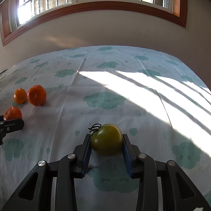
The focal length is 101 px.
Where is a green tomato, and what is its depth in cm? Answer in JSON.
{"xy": [107, 141], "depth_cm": 9.6}
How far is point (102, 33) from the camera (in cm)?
49.4
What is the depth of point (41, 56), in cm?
38.4
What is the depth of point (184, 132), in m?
0.13
